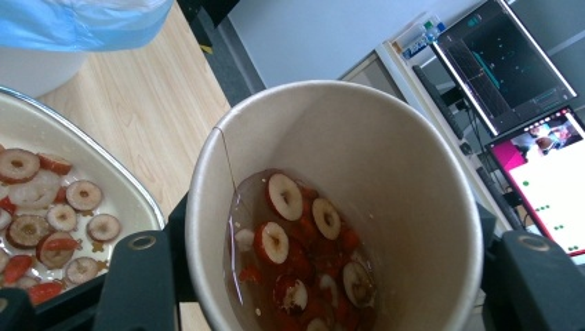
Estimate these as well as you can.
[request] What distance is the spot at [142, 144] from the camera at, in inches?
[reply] approx. 13.8 in
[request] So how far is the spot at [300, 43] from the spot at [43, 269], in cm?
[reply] approx. 156.7 cm
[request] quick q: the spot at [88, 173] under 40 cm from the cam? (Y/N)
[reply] Y
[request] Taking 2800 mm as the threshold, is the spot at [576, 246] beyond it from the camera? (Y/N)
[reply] N
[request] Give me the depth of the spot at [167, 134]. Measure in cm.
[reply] approx. 38.3 cm
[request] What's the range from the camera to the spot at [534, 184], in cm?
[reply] approx. 143.8 cm
